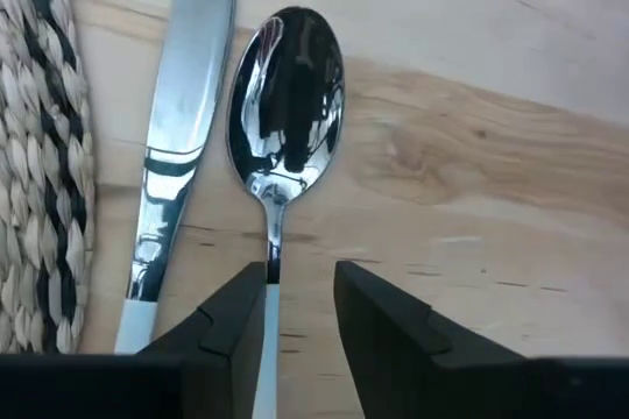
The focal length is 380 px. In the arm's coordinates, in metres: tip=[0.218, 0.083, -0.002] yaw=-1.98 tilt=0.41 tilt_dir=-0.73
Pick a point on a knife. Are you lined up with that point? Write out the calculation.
Knife: at (168, 163)
Going straight down, the gripper lands at: (290, 270)
Offset right in the image ≈ -0.038 m
Offset up in the image ≈ 0.033 m
Image right, in the arm's axes = (cos(yaw), sin(yaw)) = (cos(-1.98), sin(-1.98)) = (-0.398, -0.917)
Image up, in the arm's axes = (-sin(yaw), cos(yaw)) = (0.917, -0.398)
Move = offset right * image right + offset up * image up = -0.038 * (-0.398, -0.917) + 0.033 * (0.917, -0.398) = (0.045, 0.022) m
Target = tip + move = (0.218, 0.083) + (0.045, 0.022) = (0.263, 0.105) m
Distance to move = sqrt(0.045^2 + 0.022^2) = 0.050 m
Lined up (within 0.02 m)? 0.050 >= 0.02, so no
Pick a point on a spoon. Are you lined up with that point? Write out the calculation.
Spoon: at (284, 94)
Going straight down, the gripper lands at: (290, 270)
Offset right in the image ≈ -0.003 m
Offset up in the image ≈ 0.054 m
Image right, in the arm's axes = (cos(yaw), sin(yaw)) = (cos(-1.98), sin(-1.98)) = (-0.398, -0.917)
Image up, in the arm's axes = (-sin(yaw), cos(yaw)) = (0.917, -0.398)
Move = offset right * image right + offset up * image up = -0.003 * (-0.398, -0.917) + 0.054 * (0.917, -0.398) = (0.051, -0.019) m
Target = tip + move = (0.218, 0.083) + (0.051, -0.019) = (0.269, 0.064) m
Distance to move = sqrt(0.051^2 + (-0.019)^2) = 0.054 m
Lined up (within 0.02 m)? 0.054 >= 0.02, so no
